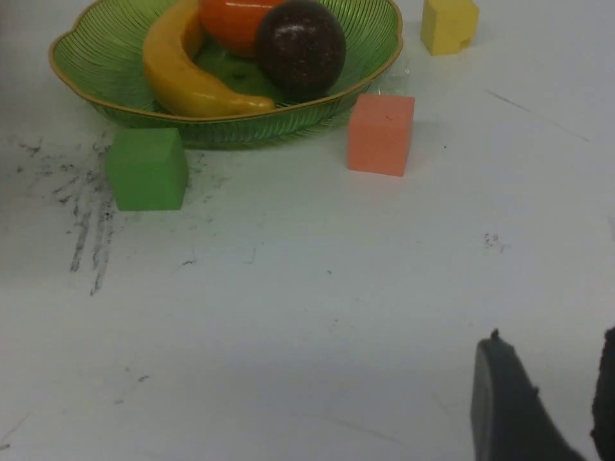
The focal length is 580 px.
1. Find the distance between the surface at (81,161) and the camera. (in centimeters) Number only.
37.9
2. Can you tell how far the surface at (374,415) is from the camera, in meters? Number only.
0.238
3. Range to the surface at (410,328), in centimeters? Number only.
26.9
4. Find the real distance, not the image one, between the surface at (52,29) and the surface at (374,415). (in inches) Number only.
18.0
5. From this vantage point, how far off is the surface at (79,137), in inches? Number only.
15.7
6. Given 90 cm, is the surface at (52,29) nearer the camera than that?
yes
